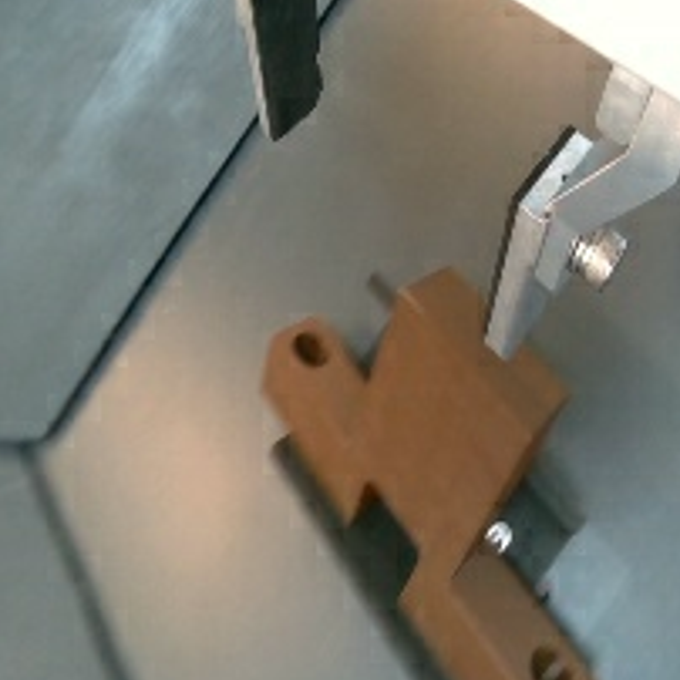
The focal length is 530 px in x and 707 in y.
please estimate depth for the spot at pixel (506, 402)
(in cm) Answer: 17 centimetres from the camera.
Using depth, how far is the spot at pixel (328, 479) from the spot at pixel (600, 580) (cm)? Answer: Somewhere around 13 centimetres.
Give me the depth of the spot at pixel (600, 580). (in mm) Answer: The depth is 233 millimetres.
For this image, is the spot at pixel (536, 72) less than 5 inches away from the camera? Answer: No.
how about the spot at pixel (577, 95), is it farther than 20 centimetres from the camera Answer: Yes.
